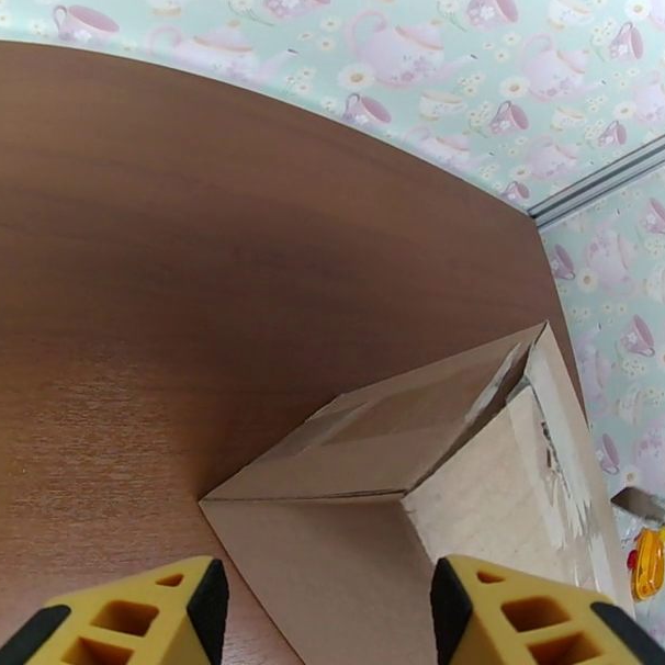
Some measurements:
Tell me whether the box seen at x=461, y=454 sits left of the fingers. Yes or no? no
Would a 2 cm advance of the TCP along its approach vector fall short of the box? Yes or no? yes
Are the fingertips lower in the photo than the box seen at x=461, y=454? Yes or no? yes
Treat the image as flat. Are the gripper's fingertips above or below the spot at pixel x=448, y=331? below
